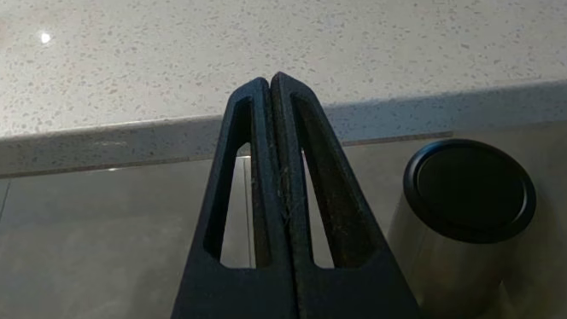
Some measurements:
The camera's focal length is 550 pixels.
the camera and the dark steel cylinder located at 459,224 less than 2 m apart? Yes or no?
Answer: yes
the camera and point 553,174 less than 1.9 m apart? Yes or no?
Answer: yes
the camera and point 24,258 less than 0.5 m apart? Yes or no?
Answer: no
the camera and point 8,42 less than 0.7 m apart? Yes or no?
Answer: yes
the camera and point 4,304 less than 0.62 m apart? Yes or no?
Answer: no
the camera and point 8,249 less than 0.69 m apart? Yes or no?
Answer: no
